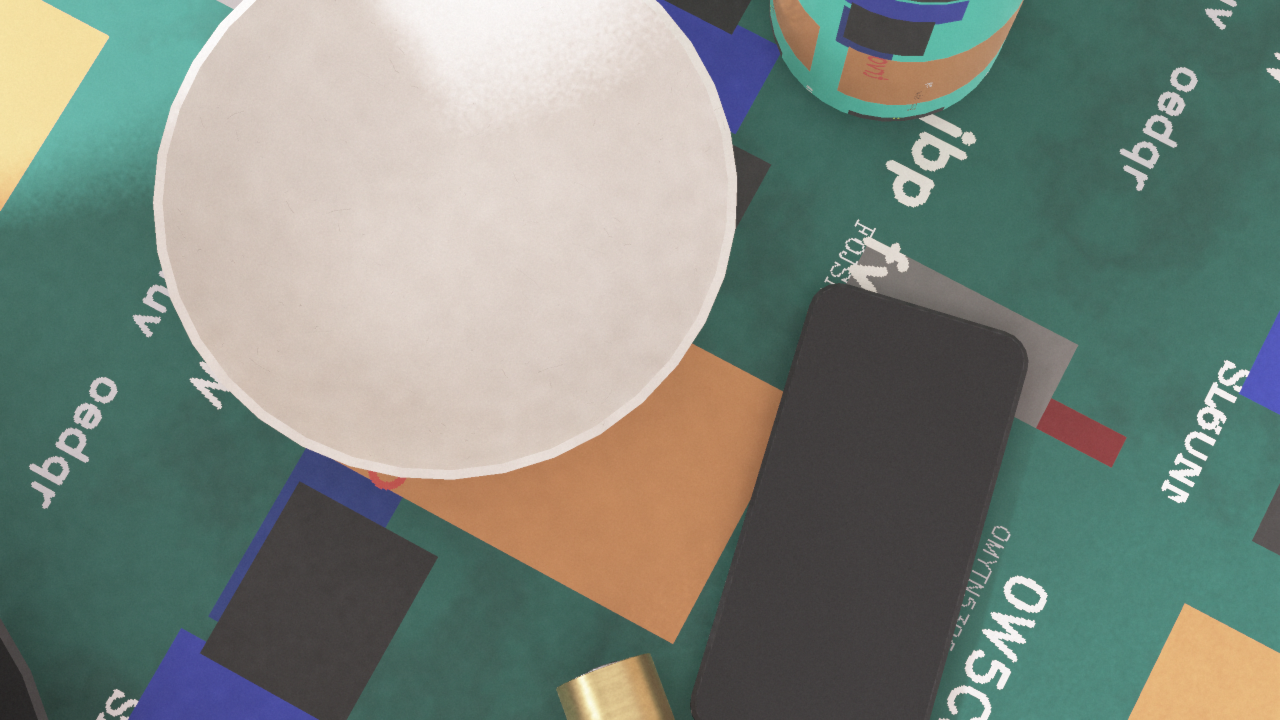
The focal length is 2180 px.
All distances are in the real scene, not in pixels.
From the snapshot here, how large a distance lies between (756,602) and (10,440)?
0.261 m

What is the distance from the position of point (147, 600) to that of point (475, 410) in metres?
0.128

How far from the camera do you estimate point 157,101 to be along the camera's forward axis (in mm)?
772

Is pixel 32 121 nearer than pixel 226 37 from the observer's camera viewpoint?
No

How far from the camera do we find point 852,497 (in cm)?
73.5

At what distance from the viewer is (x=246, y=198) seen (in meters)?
0.738

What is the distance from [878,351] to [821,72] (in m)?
0.097

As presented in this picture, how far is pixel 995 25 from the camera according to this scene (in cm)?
69.7

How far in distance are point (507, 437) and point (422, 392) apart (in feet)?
0.140

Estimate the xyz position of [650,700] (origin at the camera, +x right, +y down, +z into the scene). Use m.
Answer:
(0.003, 0.110, 0.700)

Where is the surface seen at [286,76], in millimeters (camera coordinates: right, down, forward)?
(-120, -96, 739)

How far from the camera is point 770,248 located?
2.497 feet

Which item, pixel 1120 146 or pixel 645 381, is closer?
pixel 645 381

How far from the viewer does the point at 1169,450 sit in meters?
0.746

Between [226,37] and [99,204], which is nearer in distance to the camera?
[226,37]

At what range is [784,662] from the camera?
0.723m

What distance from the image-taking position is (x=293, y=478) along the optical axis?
0.744 metres
